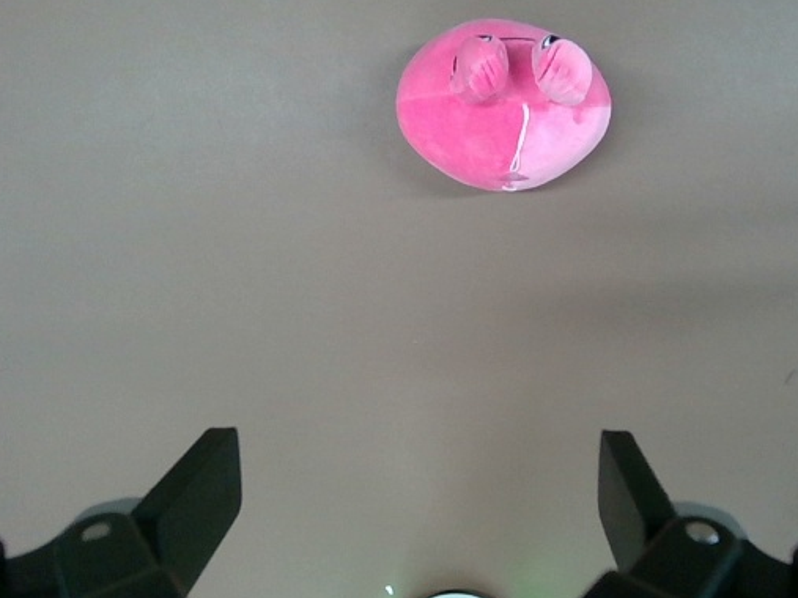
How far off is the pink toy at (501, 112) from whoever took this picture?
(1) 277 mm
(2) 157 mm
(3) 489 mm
(3)

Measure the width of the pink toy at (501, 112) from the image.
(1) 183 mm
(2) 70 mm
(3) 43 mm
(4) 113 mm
(1)

